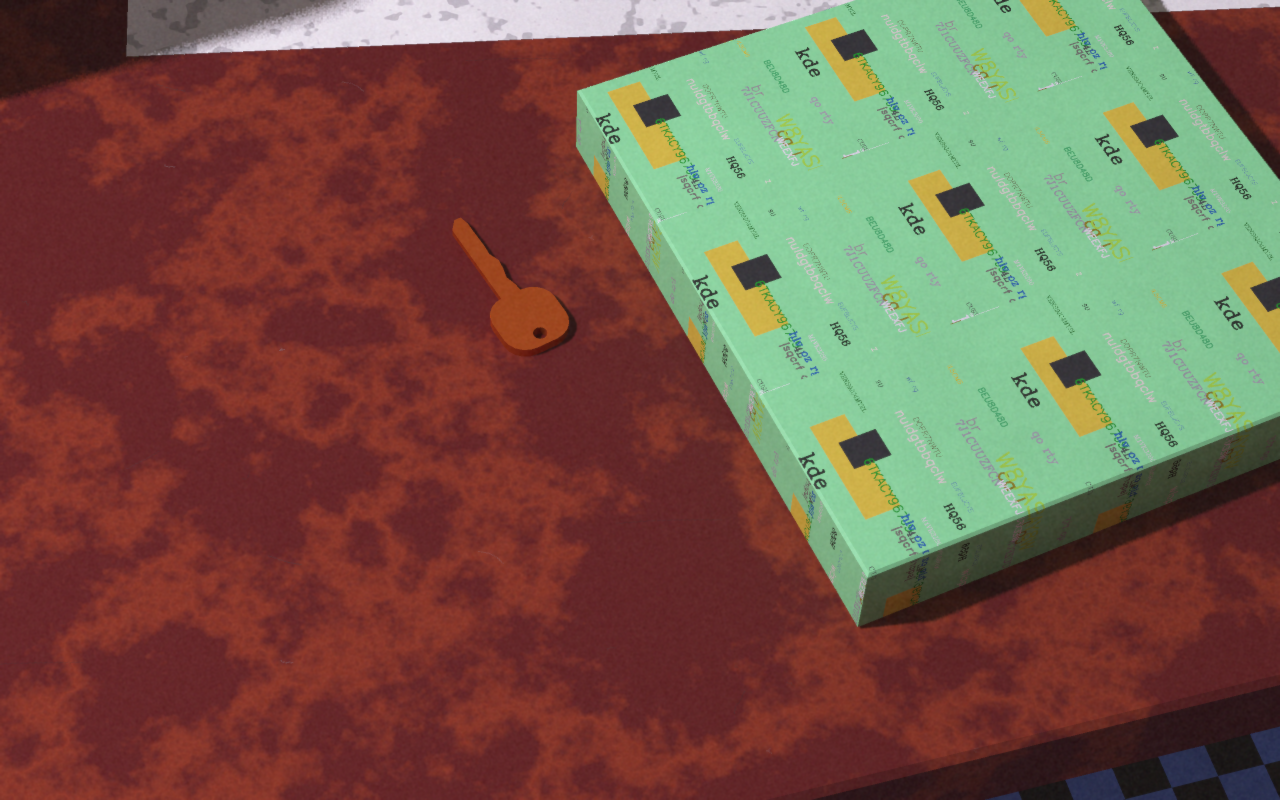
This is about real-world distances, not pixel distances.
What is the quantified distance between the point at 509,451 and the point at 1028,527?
5.54 inches

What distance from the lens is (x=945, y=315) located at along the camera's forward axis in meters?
0.716

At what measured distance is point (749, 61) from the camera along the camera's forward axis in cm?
76.6

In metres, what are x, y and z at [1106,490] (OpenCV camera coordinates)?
(0.121, 0.024, 0.690)

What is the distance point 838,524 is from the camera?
0.676 metres

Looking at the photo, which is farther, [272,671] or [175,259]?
[175,259]

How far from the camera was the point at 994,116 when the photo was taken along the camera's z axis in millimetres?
757

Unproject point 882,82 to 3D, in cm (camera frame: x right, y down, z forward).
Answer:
(7.0, -9.1, 76.3)

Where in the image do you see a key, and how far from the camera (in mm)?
(515,303), 742 mm

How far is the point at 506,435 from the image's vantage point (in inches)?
28.36

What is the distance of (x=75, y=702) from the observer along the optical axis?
66.9cm

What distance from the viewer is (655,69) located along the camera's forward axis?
2.505 feet

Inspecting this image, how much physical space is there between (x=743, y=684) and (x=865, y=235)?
13.4cm

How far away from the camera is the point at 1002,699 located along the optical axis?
26.70 inches

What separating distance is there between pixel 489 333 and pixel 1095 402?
6.62 inches

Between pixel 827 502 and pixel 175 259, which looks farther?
pixel 175 259

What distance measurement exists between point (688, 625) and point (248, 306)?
0.159 m
